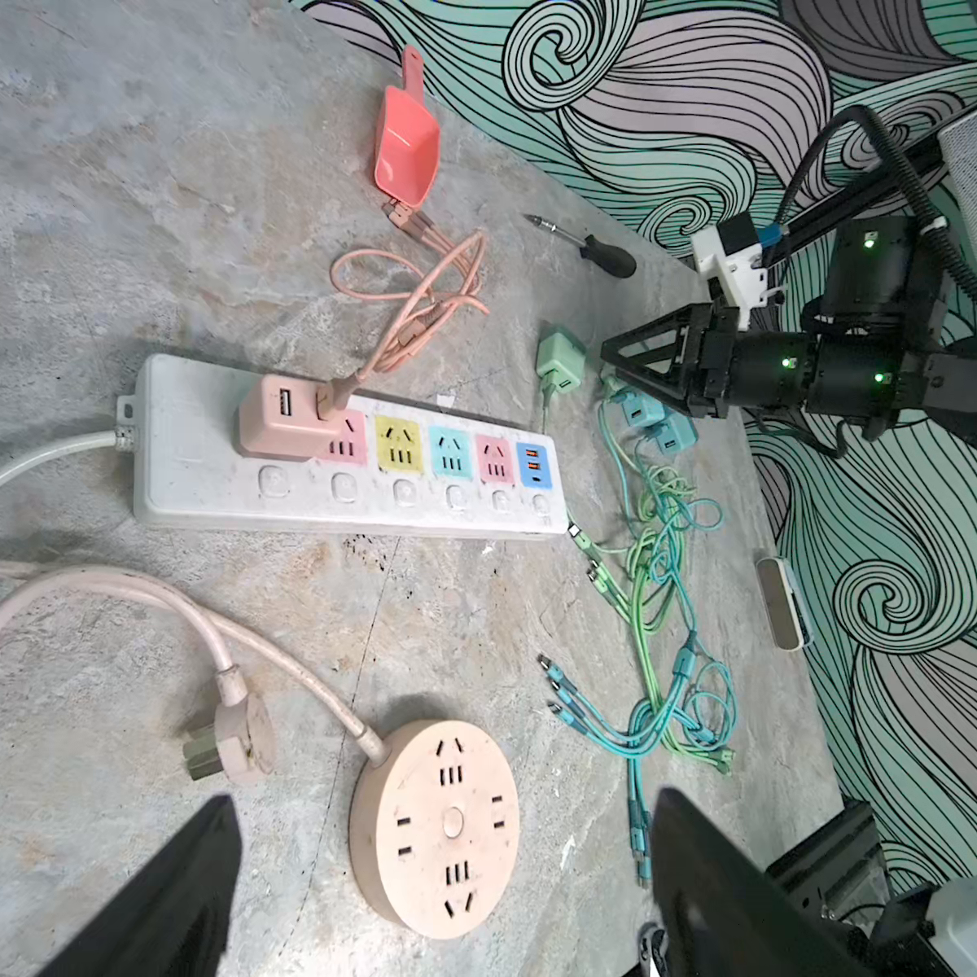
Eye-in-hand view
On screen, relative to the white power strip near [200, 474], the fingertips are lower.
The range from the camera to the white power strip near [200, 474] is 26.9 centimeters.
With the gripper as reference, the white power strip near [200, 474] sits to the left.
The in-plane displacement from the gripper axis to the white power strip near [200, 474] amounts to 11.8 centimeters to the left and 2.1 centimeters down.
